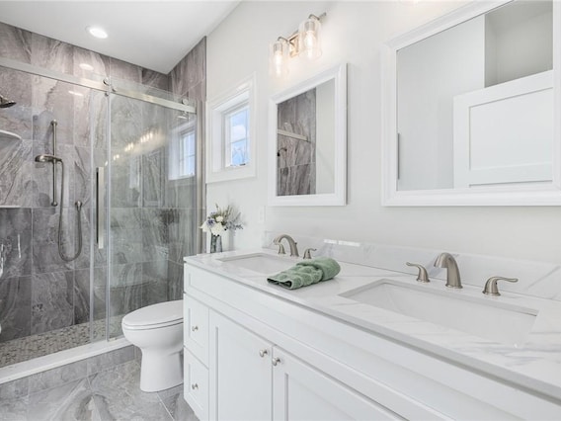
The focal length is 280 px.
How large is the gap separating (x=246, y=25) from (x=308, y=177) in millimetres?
1283

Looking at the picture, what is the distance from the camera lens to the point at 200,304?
4.66ft

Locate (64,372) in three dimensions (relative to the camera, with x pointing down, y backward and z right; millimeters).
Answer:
(1048, -1859, -1399)

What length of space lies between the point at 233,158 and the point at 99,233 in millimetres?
1119

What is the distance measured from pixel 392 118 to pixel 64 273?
2.92 m

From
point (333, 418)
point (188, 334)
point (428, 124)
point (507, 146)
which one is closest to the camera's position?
point (333, 418)

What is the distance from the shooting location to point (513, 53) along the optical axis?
909 mm

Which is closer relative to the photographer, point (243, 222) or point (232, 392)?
point (232, 392)

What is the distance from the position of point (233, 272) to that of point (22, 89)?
2578 millimetres

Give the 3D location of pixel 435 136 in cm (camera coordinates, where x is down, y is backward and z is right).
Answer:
(-28, -109, 60)

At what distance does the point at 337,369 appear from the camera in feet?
2.45

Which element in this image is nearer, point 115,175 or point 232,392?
point 232,392

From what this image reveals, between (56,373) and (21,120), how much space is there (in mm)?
1994

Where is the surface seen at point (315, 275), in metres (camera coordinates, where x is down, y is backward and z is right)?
(0.23, -1.00, 0.12)

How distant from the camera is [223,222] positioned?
6.75ft

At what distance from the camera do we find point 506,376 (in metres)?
0.47

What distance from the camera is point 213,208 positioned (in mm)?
2434

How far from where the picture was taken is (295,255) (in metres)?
1.54

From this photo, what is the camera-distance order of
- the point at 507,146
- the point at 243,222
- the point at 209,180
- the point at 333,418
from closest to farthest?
1. the point at 333,418
2. the point at 507,146
3. the point at 243,222
4. the point at 209,180

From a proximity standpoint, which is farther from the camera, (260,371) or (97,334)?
(97,334)

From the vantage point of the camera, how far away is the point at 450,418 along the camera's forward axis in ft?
1.79

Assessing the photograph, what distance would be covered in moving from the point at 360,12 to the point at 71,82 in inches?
79.7

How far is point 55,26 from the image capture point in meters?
2.33
